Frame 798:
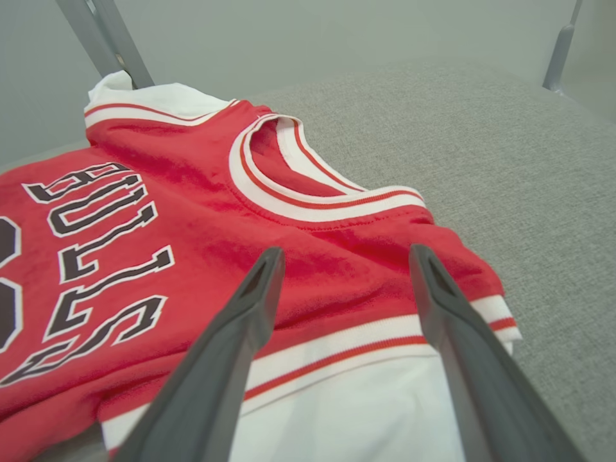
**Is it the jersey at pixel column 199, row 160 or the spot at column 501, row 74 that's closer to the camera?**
The jersey at pixel column 199, row 160.

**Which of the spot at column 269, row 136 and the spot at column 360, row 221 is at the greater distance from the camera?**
The spot at column 269, row 136.

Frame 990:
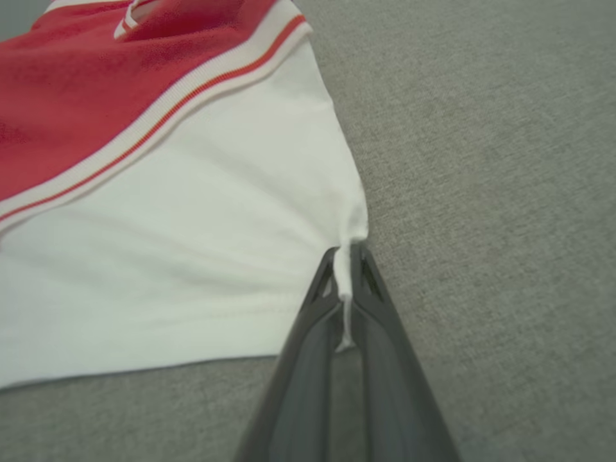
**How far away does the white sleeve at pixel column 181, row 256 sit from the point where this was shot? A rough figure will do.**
11 cm.

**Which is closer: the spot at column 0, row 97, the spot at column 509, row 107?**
The spot at column 509, row 107.

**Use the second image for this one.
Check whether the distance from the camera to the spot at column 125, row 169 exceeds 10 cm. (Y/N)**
Y.

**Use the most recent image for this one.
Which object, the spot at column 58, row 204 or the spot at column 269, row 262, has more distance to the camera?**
The spot at column 58, row 204.

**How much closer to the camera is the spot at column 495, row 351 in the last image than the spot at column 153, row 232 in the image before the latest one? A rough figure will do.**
10 cm.

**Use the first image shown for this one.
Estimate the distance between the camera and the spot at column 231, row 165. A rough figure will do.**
21 cm.

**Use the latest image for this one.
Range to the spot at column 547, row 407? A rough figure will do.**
7 cm.

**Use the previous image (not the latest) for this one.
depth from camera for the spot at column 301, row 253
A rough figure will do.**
15 cm.

